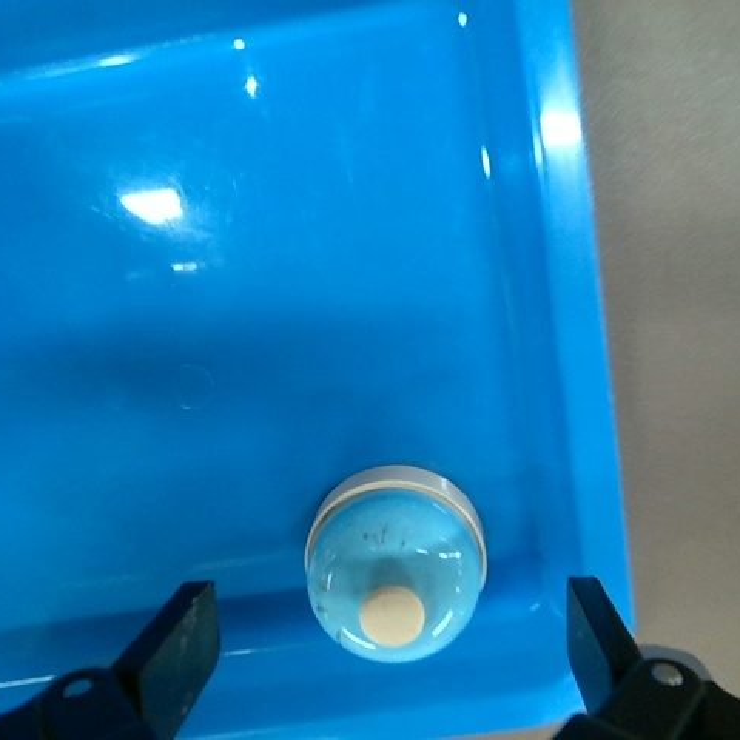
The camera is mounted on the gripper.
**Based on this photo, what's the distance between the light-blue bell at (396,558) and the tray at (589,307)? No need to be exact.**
about 95 millimeters

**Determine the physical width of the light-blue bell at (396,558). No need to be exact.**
about 60 millimeters

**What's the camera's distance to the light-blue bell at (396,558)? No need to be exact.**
about 183 millimeters

